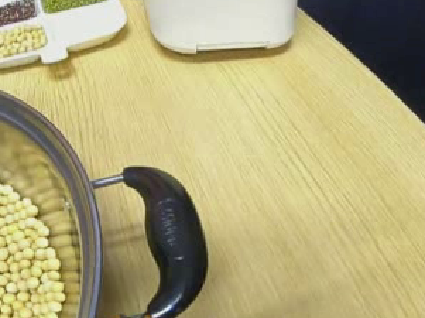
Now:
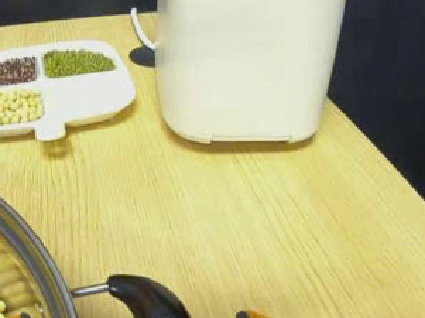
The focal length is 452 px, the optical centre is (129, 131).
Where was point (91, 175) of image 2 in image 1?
[93, 90]
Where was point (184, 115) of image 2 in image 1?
[171, 31]
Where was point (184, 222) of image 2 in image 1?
[179, 121]
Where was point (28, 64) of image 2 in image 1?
[28, 4]
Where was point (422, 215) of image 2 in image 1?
[394, 108]
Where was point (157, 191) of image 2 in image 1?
[154, 98]
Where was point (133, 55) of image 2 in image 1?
out of view
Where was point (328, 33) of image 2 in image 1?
out of view
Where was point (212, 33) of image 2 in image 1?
out of view
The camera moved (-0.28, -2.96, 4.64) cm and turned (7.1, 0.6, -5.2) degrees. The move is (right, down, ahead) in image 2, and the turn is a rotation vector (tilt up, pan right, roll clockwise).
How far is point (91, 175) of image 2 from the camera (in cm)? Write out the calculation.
Match in image 1: (93, 90)
Lens distortion: too large to triangulate
Estimated depth ≈ 31.9 cm
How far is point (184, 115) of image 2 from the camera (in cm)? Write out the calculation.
Match in image 1: (171, 31)
Lens distortion: too large to triangulate
Estimated depth ≈ 32.9 cm
